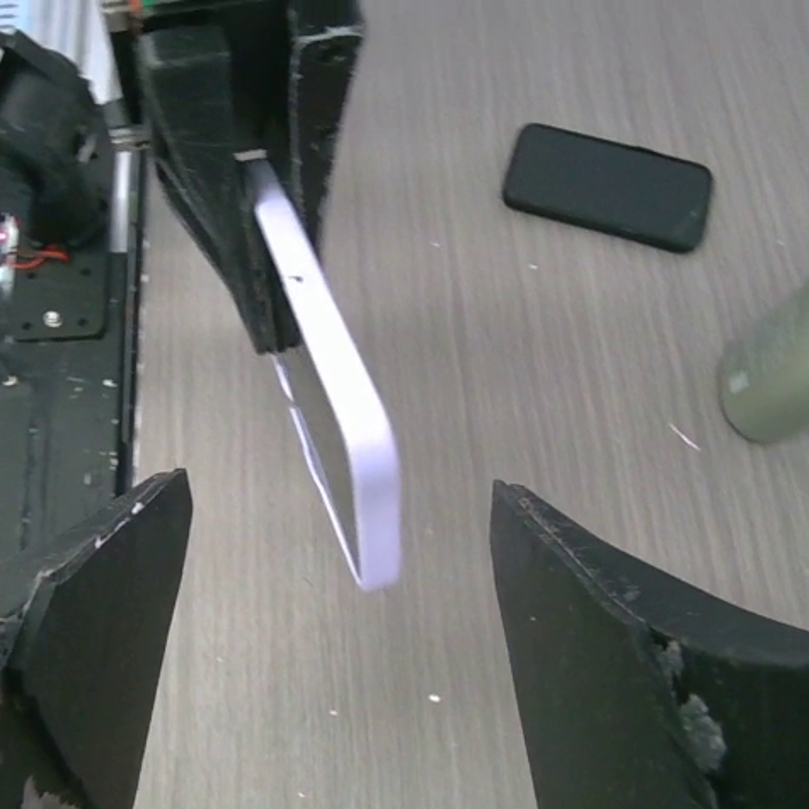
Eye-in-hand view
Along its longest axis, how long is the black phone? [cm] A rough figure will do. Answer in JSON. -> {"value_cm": 15}
